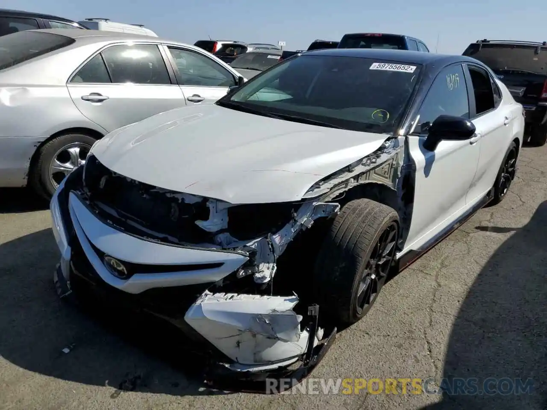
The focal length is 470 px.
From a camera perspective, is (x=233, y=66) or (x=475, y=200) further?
(x=233, y=66)

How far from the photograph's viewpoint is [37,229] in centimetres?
377

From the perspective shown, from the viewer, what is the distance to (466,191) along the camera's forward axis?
378 cm

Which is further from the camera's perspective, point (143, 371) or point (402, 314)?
point (402, 314)

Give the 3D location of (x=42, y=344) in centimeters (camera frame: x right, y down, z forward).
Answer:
(-122, 74, 248)

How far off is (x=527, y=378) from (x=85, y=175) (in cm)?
269

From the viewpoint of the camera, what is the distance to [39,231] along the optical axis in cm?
374

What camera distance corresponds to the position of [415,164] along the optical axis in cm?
288

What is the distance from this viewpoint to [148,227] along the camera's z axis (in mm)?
2311

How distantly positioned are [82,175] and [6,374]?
3.87 ft

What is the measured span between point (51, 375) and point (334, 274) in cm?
148

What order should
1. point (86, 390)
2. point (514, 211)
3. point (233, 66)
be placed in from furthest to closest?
1. point (233, 66)
2. point (514, 211)
3. point (86, 390)

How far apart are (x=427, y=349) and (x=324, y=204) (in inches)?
42.8

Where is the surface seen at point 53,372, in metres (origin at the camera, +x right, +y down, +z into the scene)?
(-1.08, 0.82, 2.30)

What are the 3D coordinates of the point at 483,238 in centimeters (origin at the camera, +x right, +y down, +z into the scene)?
(190, 30, 423)

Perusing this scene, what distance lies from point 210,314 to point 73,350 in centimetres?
93

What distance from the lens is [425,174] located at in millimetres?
2998

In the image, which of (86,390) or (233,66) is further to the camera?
(233,66)

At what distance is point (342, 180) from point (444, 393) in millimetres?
1194

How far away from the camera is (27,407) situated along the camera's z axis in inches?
82.7

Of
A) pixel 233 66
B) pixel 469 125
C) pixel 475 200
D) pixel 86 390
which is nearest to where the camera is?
pixel 86 390

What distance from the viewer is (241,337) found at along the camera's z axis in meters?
2.08

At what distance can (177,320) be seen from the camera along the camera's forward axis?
207cm
